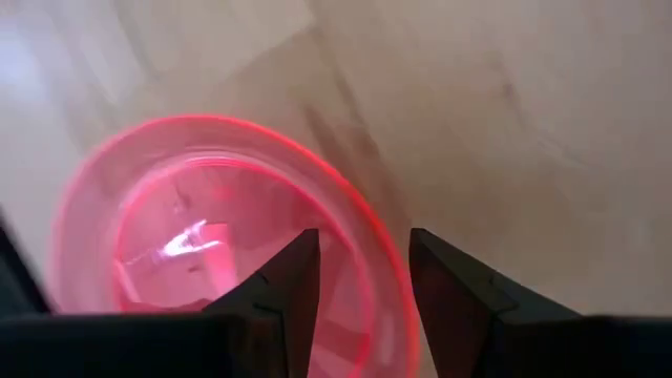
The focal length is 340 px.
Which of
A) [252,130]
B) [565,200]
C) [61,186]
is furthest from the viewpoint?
[61,186]

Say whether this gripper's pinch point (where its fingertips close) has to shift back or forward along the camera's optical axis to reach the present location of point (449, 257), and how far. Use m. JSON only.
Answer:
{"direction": "back", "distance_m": 0.027}

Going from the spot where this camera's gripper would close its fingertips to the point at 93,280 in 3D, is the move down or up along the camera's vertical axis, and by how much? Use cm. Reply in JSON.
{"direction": "down", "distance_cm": 2.6}

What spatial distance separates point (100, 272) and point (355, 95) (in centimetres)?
15.0

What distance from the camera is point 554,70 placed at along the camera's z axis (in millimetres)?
103

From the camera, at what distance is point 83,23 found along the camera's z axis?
14.1cm

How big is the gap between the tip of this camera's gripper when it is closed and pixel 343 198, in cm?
2.6

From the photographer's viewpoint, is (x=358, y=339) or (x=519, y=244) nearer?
(x=519, y=244)

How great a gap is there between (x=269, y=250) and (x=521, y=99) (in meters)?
0.105

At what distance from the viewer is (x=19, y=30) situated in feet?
0.493

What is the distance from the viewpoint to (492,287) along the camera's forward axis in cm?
6.7

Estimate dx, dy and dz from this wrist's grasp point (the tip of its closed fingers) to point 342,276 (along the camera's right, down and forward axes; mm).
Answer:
(-8, 15, 24)

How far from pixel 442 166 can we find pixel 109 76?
0.141 metres

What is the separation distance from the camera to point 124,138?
14.8 cm

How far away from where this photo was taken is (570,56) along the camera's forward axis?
0.331 ft

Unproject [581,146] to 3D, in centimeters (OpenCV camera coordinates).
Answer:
(7.6, -1.4, 10.5)

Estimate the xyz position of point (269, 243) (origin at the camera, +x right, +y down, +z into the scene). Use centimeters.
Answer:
(-2.7, 2.1, 13.7)

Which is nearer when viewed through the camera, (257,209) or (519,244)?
(519,244)

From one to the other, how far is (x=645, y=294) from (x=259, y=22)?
15.8 centimetres

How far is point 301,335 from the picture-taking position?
0.073 m

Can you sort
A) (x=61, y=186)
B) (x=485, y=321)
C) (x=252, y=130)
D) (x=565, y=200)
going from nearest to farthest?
1. (x=485, y=321)
2. (x=565, y=200)
3. (x=252, y=130)
4. (x=61, y=186)

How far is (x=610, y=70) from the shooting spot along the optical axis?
0.099 metres

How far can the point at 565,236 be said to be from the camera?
0.111 meters

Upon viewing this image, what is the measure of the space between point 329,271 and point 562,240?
82 millimetres

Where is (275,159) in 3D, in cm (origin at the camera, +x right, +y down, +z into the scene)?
(-2.3, -1.2, 13.1)

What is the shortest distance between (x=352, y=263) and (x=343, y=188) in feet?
0.096

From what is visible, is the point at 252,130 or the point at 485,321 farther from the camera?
the point at 252,130
